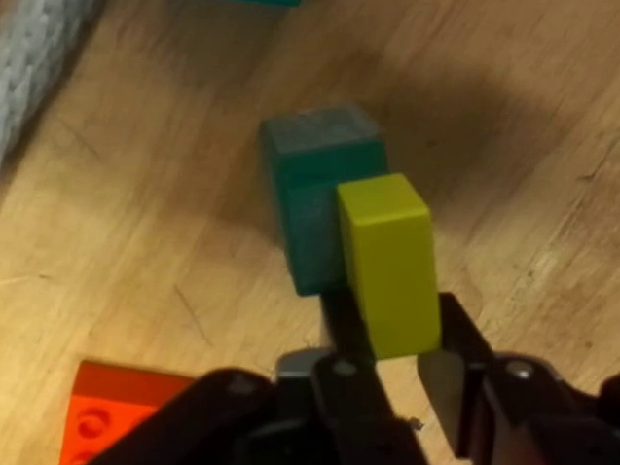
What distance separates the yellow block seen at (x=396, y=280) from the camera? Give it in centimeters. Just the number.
15
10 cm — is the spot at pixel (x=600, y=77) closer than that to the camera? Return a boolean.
False
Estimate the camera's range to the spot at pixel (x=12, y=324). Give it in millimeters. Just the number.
213
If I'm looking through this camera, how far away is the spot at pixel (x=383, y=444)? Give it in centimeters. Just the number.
10
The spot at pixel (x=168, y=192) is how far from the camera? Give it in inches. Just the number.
8
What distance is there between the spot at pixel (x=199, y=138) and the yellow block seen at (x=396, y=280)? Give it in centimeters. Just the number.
8
